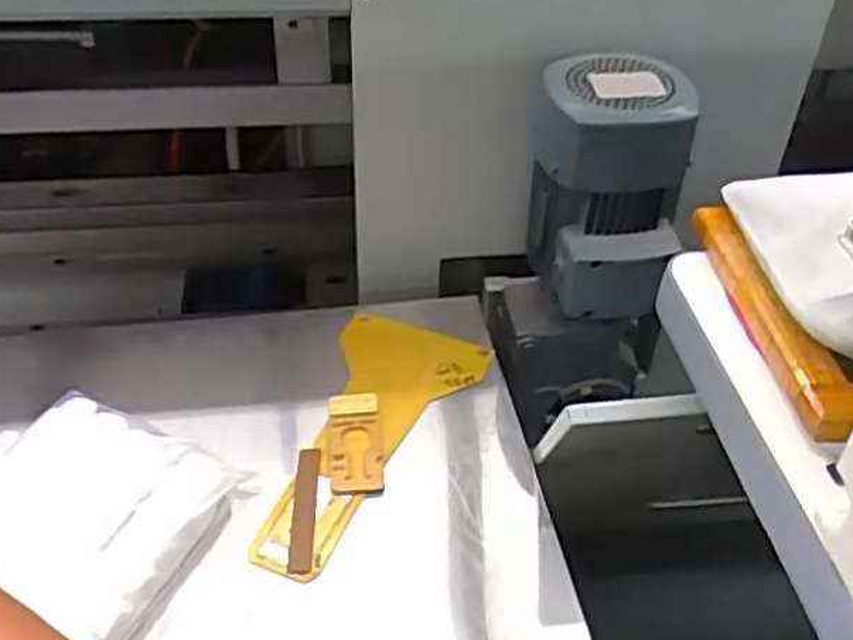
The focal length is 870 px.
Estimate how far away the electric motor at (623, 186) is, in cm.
90.2
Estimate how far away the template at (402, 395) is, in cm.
86.1
